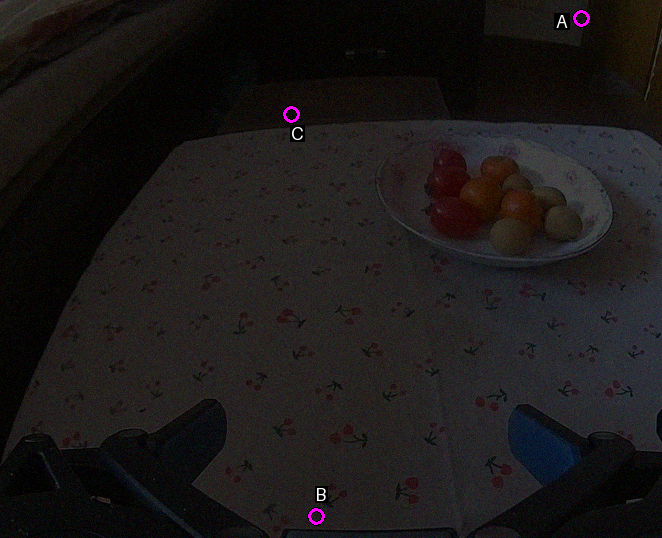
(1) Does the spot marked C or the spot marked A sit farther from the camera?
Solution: The spot marked A
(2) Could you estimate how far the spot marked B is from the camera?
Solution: 18.4 cm
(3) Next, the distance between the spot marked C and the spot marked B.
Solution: 45.0 cm
